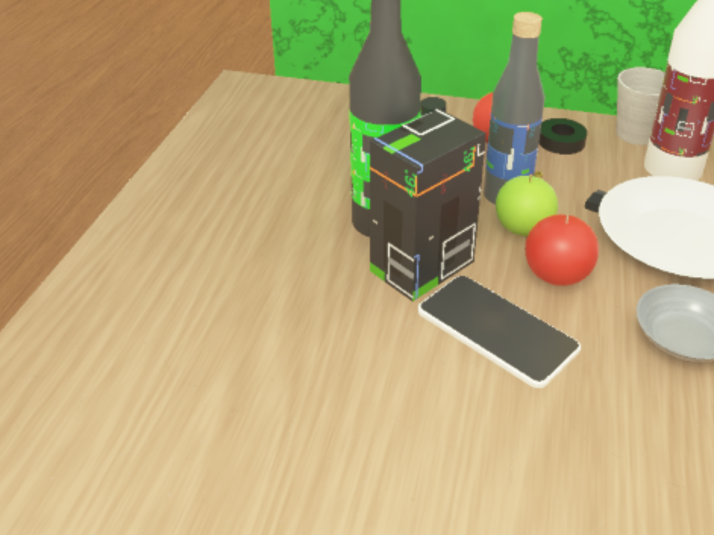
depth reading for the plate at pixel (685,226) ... 0.934 metres
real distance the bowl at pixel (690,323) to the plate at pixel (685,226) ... 0.170 metres
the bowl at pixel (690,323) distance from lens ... 0.809 metres
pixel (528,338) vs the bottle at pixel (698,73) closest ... Pixel (528,338)
